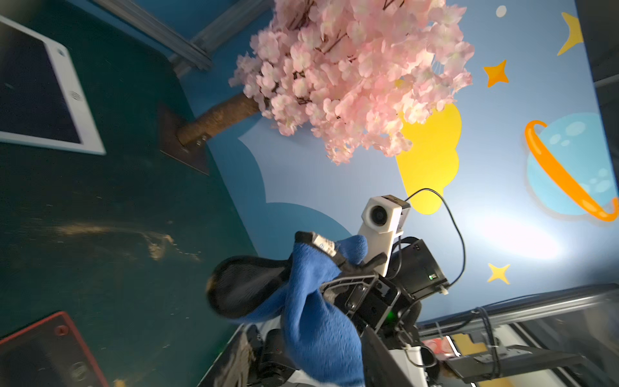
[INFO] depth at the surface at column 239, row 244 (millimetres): 619
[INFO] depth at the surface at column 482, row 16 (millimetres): 490
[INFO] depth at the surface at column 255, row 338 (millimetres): 514
